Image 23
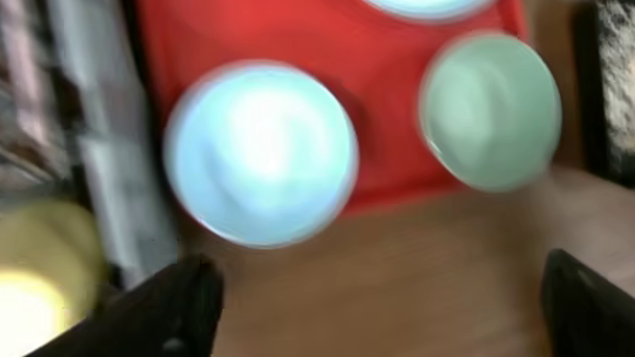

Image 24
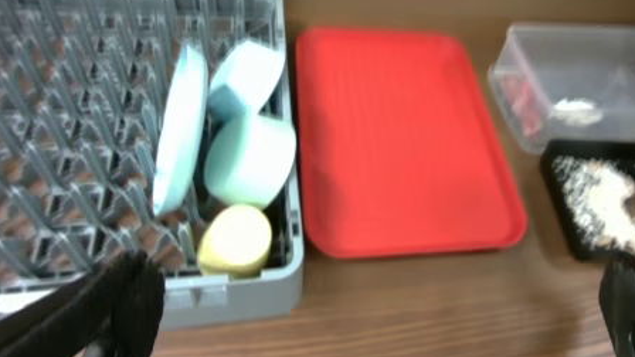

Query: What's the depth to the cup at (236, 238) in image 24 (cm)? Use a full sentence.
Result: The photo places the cup at (236, 238) in image 24 at a depth of 43.8 centimetres.
